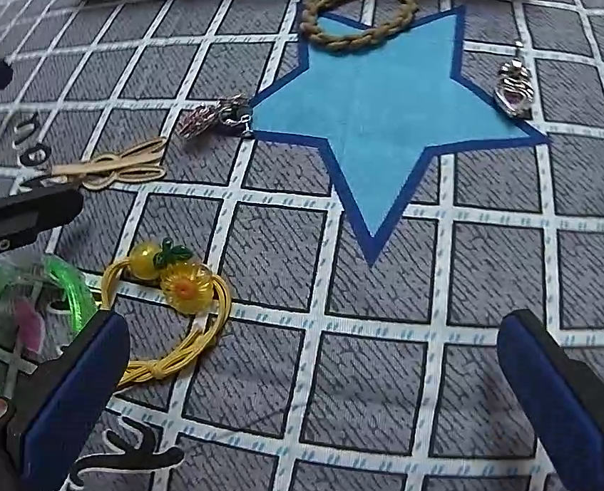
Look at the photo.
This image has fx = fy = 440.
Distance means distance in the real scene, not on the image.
Question: Quick check: how far is pixel column 258, row 249 from pixel column 393, row 163?
Answer: 59 mm.

Question: Quick check: how far is pixel column 345, row 475 from pixel column 579, row 11?
Answer: 242 mm.

Question: Quick check: how far is pixel column 402, row 336 from pixel column 360, row 321?
Answer: 14 mm.

Question: Find the depth of pixel column 258, row 249.
Answer: 154 mm.

Question: Pixel column 393, row 163 is how far from the camera?
Answer: 159 mm.

